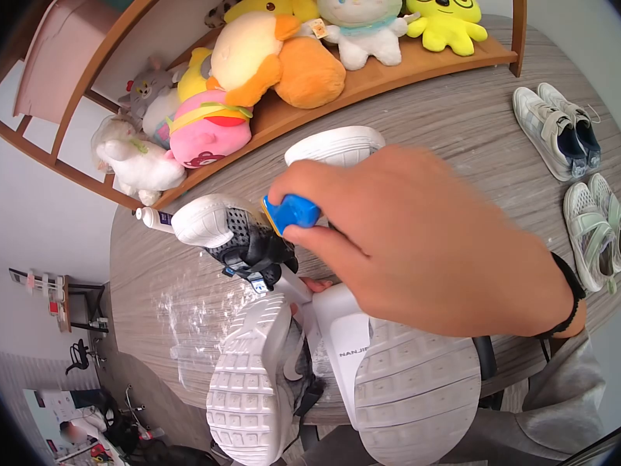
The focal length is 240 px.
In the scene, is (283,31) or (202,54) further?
(202,54)

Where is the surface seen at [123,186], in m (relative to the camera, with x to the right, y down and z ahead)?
(-0.483, -0.116, 0.466)

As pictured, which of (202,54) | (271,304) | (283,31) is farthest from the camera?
(202,54)

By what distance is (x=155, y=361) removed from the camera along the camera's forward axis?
0.533 meters

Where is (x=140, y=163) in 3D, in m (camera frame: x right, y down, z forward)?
(-0.350, -0.138, 0.382)

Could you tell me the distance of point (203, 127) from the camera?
0.345 m

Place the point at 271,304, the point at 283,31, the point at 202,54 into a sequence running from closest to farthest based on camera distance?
the point at 271,304 < the point at 283,31 < the point at 202,54

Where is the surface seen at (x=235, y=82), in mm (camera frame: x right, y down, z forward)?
(-129, -248, 325)

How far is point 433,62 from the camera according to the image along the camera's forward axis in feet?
1.000

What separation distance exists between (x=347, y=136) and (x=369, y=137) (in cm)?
1.9

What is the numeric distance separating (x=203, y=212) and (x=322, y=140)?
0.109 meters

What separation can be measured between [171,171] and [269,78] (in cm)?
27.7

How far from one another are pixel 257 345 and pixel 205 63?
21.40 inches

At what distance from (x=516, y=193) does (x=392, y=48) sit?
326 mm

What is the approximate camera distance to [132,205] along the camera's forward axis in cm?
49.1

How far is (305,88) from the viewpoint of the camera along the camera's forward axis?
306 mm

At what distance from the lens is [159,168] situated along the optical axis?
40.0 cm

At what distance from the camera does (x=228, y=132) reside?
36.8 cm

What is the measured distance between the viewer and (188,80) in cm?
40.4

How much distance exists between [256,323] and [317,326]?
0.337 feet

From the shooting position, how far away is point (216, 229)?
19.1 centimetres
